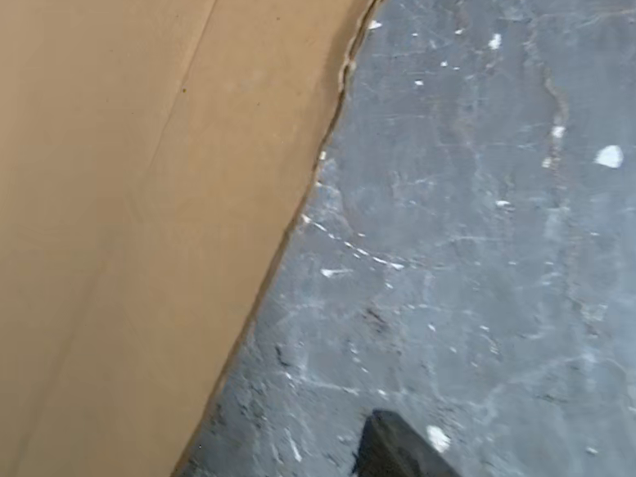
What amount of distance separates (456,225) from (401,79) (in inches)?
2.38

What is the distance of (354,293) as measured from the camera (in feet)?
0.802

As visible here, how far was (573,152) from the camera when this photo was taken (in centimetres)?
23.8

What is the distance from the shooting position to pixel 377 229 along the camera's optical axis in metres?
0.246

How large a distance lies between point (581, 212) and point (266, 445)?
14.4cm

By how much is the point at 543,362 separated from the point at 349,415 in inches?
2.72

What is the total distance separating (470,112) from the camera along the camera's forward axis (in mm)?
244

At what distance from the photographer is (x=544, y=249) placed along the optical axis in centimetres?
23.6

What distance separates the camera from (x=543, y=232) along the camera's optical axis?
0.237 metres

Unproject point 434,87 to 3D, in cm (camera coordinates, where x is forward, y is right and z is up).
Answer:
(24.8, 4.6, 6.0)

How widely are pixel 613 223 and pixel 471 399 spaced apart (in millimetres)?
76

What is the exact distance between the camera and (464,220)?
0.792 feet

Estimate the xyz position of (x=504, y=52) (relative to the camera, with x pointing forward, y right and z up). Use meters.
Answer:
(0.244, 0.071, 0.071)

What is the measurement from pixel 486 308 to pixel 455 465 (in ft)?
0.174

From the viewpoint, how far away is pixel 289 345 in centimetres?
24.6

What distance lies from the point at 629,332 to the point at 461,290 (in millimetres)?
49

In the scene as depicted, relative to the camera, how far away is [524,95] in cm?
24.2

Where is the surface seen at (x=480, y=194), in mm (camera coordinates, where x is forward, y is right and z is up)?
(241, 58, 18)
